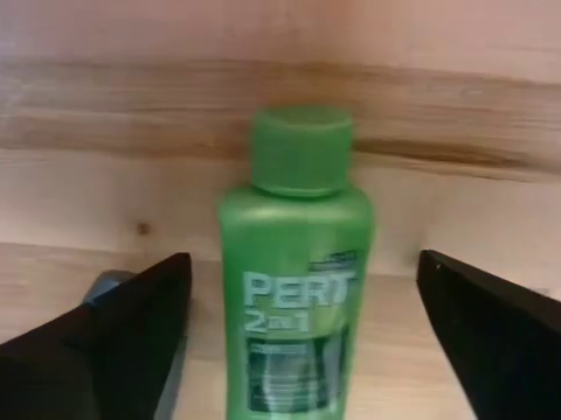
Query: How many centimetres is the bright green little bottle from the camera along each axis? The axes are x right, y down, z forward; give signed x, y, z.
Result: [0.4, 0.2, 8.1]
